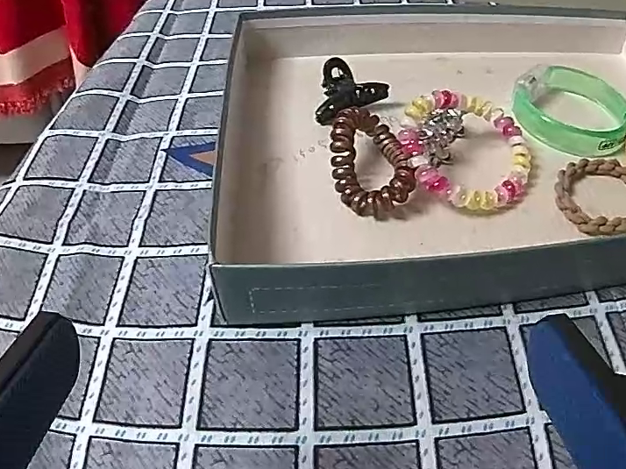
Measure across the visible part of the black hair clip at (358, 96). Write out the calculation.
Physical span ≈ 3.2 cm
Endpoints: (323, 90), (380, 100)
Apparent span = √((380 − 323)² + (100 − 90)²) = 58 px
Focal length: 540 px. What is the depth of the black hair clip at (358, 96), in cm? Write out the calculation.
Distance from the camera = focal length × physical span / apparent span = 540 × 3.2 / 58 = 29.8 cm
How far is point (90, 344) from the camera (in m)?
0.19
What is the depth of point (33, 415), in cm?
8.3
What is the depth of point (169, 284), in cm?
21.5
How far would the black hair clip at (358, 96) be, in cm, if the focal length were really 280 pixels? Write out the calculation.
Distance from the camera = focal length × physical span / apparent span = 280 × 3.2 / 58 = 15.4 cm
